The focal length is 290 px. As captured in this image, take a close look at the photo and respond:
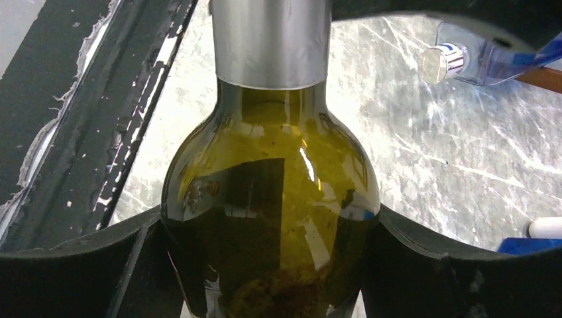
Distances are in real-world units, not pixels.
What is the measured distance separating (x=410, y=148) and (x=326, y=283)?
28.3cm

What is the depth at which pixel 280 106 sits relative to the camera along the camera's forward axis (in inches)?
2.63

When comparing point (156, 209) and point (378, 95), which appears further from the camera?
point (378, 95)

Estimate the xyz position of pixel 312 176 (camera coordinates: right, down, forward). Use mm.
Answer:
(6, 5, 71)

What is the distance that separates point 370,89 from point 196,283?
30.0 centimetres

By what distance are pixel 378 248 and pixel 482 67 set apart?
257 mm

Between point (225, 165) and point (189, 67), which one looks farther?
point (189, 67)

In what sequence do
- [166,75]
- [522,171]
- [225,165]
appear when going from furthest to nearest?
[522,171]
[166,75]
[225,165]

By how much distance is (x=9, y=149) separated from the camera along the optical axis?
0.755 feet

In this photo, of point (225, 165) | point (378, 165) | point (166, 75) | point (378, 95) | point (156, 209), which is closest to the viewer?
point (225, 165)

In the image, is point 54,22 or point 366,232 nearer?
point 366,232

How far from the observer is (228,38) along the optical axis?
61mm

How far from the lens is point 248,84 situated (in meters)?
0.064

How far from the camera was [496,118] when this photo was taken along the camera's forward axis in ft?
1.200

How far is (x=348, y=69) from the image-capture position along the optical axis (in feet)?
1.083

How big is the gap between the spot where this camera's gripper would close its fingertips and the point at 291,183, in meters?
0.081

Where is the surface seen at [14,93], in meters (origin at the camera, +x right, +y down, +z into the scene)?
(-0.229, -0.055, 0.241)

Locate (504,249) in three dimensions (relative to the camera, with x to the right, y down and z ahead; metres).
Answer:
(0.241, 0.101, 0.314)

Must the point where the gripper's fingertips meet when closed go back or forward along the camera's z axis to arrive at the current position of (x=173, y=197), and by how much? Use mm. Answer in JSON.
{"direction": "back", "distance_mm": 67}

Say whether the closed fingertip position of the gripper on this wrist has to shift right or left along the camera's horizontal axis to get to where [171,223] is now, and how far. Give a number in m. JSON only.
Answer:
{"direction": "left", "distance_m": 0.028}

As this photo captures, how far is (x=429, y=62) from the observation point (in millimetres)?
268

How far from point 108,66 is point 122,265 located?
252 millimetres

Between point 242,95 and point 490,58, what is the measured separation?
296 millimetres

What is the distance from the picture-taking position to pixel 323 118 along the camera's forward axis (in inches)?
2.98

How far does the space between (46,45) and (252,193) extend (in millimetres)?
299

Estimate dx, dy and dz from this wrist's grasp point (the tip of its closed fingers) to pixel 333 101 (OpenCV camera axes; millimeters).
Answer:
(57, -81, 166)

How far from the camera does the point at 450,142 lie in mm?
340
